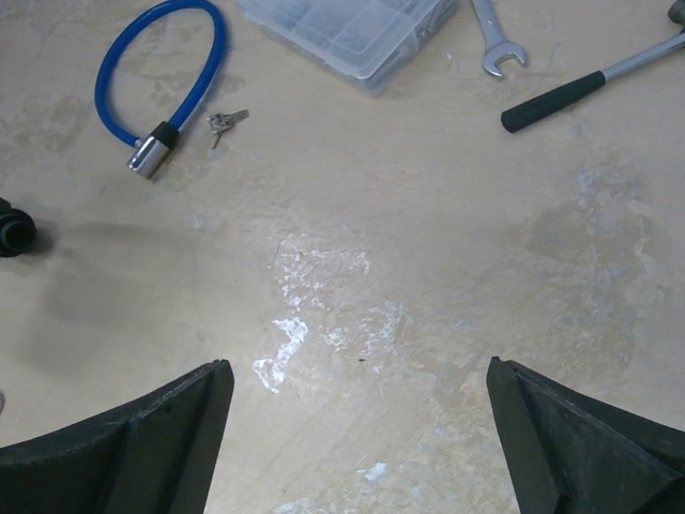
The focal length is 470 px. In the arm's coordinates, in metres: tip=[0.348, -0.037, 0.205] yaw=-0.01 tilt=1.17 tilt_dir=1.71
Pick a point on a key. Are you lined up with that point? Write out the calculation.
Key: at (221, 122)
Spot straight below the gripper: (450, 424)
Offset right in the image ≈ -0.208 m
Offset up in the image ≈ 0.298 m
Image right, in the arm's axes = (cos(yaw), sin(yaw)) = (cos(-0.01), sin(-0.01)) = (1.000, -0.010)
Image up, in the arm's axes = (-sin(yaw), cos(yaw)) = (0.010, 1.000)
Move = offset right × image right + offset up × image up = -0.208 × (1.000, -0.010) + 0.298 × (0.010, 1.000) = (-0.205, 0.300) m
Target = tip + move = (0.348, -0.037) + (-0.205, 0.300) = (0.143, 0.263) m
Distance to move = √((-0.205)² + 0.300²) = 0.363 m
Lined up (within 0.02 m)? 0.363 ≥ 0.02, so no
